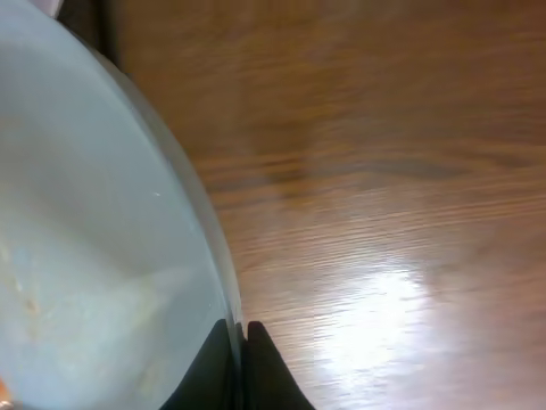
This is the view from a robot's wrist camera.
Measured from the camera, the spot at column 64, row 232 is 11.0 centimeters away.
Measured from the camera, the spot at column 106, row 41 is 16.9 centimeters away.
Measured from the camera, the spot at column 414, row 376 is 24.8 centimeters away.
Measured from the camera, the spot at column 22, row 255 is 11.8 centimeters away.
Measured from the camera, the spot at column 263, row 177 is 19.9 centimeters away.
